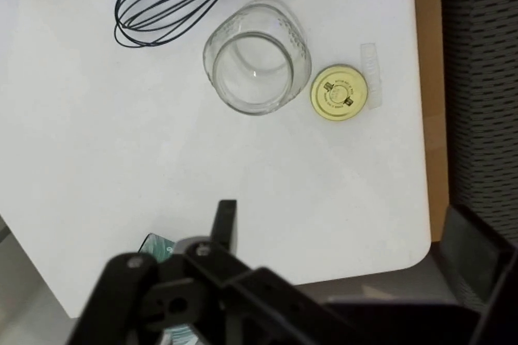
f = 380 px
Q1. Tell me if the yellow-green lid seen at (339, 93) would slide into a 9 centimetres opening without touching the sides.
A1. yes

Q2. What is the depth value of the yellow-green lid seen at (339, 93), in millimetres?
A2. 447 millimetres, roughly.

